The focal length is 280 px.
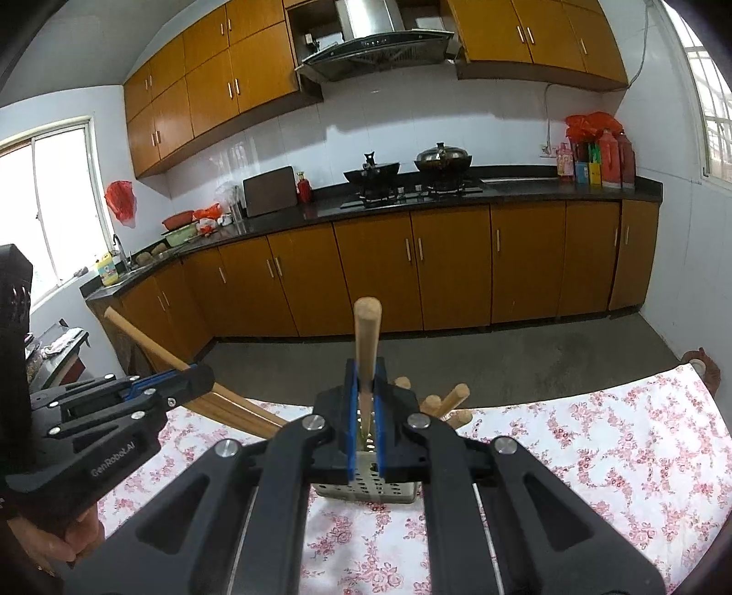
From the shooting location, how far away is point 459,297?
1.410 m

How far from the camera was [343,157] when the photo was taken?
1.675 metres

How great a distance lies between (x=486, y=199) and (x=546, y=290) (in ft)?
1.996

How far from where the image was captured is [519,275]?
1.278 meters

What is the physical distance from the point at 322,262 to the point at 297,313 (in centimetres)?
38.3

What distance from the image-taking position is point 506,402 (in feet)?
3.435

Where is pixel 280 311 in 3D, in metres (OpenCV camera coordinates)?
(-0.509, 0.077, 1.649)

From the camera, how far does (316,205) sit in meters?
1.642

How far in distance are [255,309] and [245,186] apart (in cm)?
92.7

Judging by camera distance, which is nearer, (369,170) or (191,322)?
(369,170)

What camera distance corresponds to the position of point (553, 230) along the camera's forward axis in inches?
44.24

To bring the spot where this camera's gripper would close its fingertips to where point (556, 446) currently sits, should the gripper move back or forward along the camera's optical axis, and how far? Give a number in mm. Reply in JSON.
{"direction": "forward", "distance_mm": 151}

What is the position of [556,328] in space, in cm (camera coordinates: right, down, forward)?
(111.4, 17.2, 135.5)

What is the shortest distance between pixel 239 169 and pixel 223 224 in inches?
17.76

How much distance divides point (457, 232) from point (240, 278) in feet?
4.086

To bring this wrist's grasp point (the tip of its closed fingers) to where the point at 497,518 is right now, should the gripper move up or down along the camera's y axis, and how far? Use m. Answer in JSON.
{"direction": "down", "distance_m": 0.020}

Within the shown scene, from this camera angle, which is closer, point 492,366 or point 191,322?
point 492,366

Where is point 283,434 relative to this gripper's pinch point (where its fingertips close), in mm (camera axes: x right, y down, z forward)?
(-25, 3, -57)

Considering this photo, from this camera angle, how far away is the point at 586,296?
1232 millimetres

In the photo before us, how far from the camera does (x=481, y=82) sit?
126.0 cm

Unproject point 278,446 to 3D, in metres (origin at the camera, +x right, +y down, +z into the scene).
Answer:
(-0.024, 0.041, 0.067)

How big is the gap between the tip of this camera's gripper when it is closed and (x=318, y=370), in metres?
1.451

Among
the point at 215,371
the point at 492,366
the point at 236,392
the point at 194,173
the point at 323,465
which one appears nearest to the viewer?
the point at 323,465

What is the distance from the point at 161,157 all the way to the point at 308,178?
46.32 inches

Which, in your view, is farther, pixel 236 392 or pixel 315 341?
pixel 315 341

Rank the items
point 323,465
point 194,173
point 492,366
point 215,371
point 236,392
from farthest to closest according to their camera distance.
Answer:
point 194,173, point 215,371, point 236,392, point 492,366, point 323,465

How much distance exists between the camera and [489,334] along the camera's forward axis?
1473 mm
